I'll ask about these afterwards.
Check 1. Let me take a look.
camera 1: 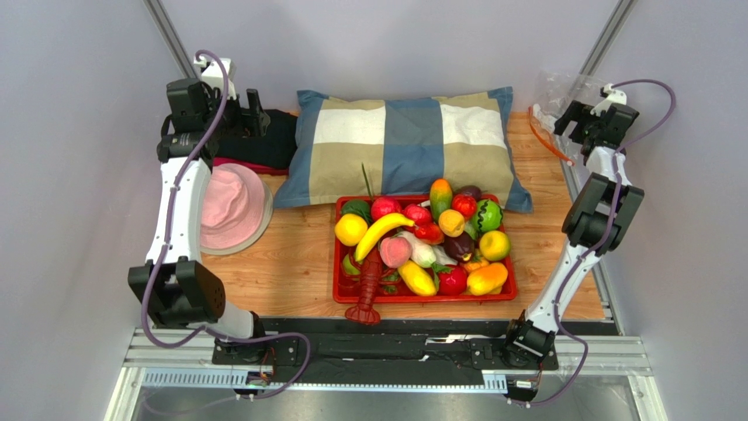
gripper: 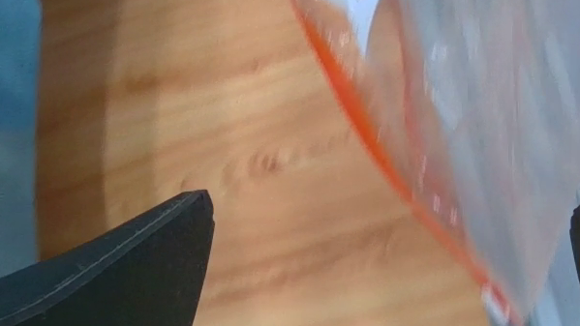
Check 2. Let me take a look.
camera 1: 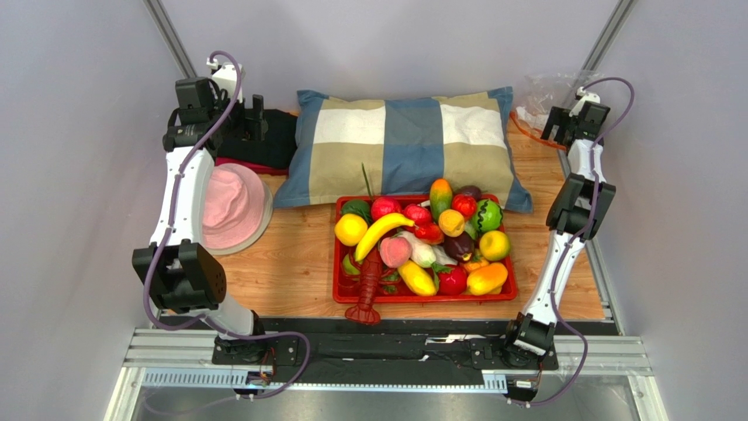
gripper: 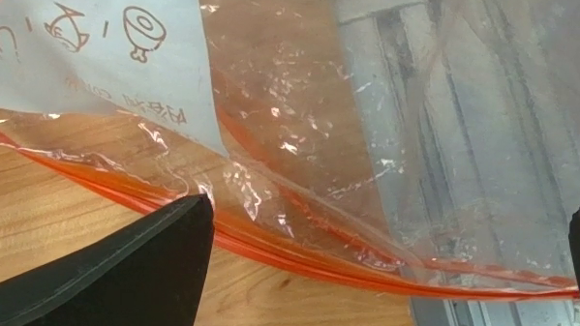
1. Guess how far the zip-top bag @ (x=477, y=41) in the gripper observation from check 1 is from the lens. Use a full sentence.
The range from the camera to the zip-top bag @ (x=477, y=41) in the gripper observation from check 1 is 289 mm.
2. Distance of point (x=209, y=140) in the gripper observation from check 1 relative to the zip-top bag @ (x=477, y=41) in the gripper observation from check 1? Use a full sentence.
Measured point to point, the zip-top bag @ (x=477, y=41) in the gripper observation from check 1 and point (x=209, y=140) in the gripper observation from check 1 are 145 mm apart.
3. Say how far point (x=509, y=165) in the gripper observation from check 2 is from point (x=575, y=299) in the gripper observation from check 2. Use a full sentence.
Taking depth into account, point (x=509, y=165) in the gripper observation from check 2 and point (x=575, y=299) in the gripper observation from check 2 are 43 mm apart.
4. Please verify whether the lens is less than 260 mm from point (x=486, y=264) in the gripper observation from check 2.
yes
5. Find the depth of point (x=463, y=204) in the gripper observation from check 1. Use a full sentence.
The camera sees point (x=463, y=204) in the gripper observation from check 1 at a depth of 275 mm.
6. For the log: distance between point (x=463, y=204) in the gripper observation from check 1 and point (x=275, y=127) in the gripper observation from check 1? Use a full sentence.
Point (x=463, y=204) in the gripper observation from check 1 and point (x=275, y=127) in the gripper observation from check 1 sit about 103 mm from each other.
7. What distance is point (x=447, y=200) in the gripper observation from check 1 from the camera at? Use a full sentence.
Point (x=447, y=200) in the gripper observation from check 1 lies at roughly 278 mm from the camera.
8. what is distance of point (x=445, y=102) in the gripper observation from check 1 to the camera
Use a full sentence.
Point (x=445, y=102) in the gripper observation from check 1 lies at roughly 287 mm from the camera.
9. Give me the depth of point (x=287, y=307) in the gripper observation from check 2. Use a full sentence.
From the look of it, point (x=287, y=307) in the gripper observation from check 2 is 187 mm from the camera.
